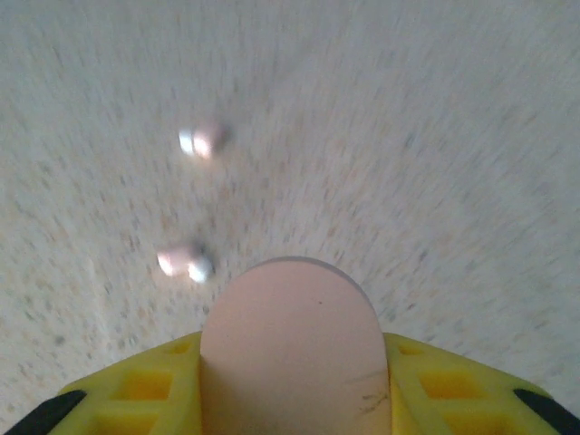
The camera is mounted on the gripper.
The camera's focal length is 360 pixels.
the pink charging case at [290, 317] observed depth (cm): 7
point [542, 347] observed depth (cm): 18
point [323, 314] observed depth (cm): 7
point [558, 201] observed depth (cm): 21
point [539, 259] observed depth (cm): 20
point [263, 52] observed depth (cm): 24
